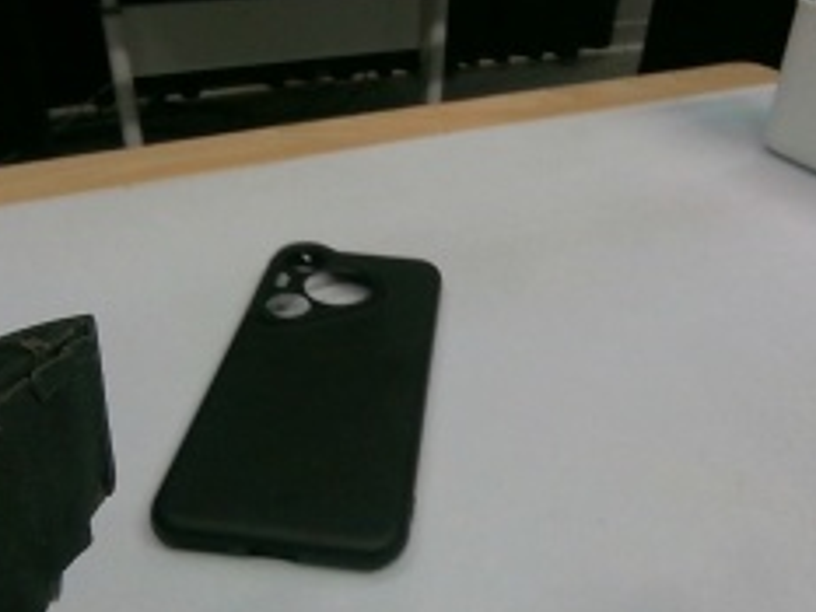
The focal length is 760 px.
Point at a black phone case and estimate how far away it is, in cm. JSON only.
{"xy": [288, 484], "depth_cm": 23.4}
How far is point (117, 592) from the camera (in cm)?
21.1
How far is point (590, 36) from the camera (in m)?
2.63
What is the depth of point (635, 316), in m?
0.34
